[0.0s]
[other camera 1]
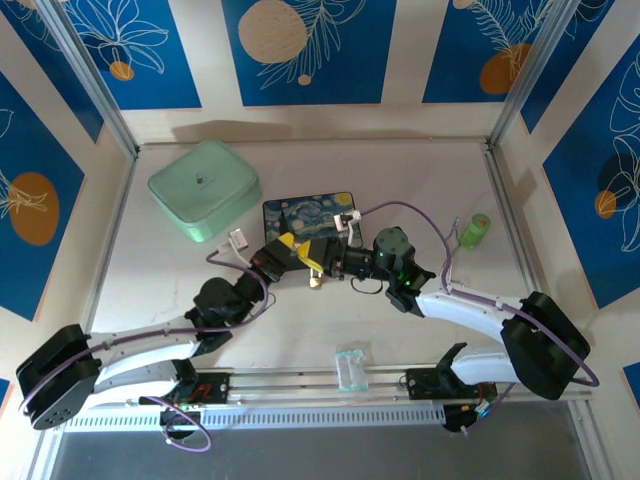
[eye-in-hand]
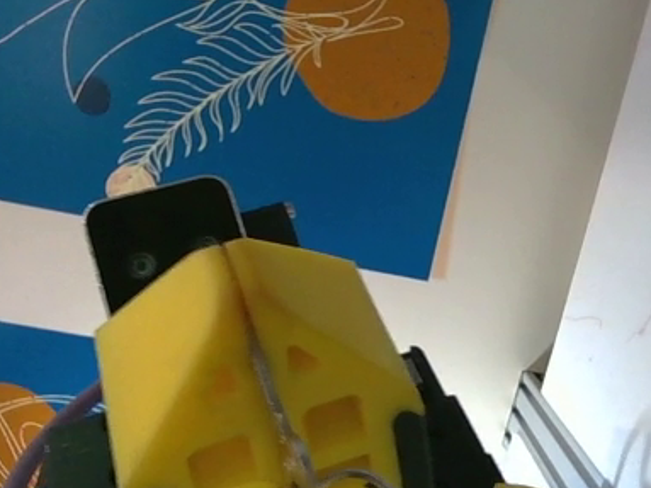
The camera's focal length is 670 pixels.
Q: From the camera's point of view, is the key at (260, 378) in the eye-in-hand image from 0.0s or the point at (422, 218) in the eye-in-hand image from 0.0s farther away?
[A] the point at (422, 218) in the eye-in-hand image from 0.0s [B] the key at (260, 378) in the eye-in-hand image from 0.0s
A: A
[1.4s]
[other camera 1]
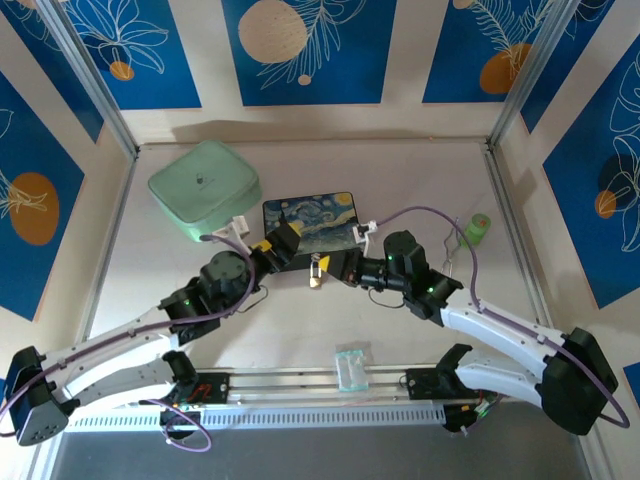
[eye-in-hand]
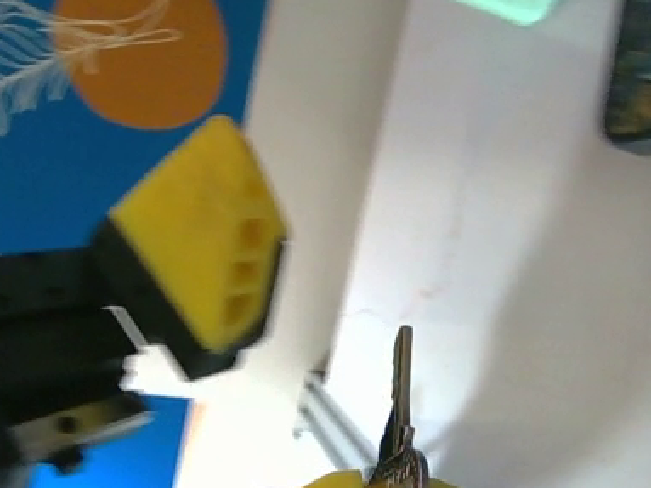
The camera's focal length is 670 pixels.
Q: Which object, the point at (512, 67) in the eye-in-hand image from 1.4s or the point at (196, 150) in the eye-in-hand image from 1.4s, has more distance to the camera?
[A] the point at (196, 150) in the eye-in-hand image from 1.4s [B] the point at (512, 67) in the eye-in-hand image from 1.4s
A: B
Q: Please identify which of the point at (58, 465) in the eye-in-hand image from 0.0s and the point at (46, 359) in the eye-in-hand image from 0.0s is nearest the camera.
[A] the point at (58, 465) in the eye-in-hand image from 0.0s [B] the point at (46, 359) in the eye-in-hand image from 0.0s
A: A
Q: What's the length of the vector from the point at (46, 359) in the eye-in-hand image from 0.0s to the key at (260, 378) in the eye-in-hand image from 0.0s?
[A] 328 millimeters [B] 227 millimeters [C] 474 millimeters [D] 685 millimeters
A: D
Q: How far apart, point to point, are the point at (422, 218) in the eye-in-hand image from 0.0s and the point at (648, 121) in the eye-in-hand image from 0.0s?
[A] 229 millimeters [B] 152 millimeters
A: A
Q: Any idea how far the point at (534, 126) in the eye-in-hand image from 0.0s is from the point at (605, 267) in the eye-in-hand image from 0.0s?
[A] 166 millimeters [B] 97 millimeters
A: A
